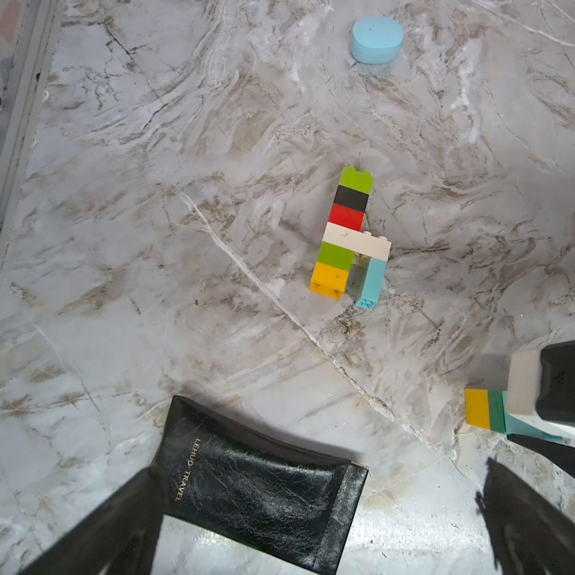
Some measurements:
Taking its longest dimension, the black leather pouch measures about 172 millimeters.
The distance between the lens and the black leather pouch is 269 millimeters.
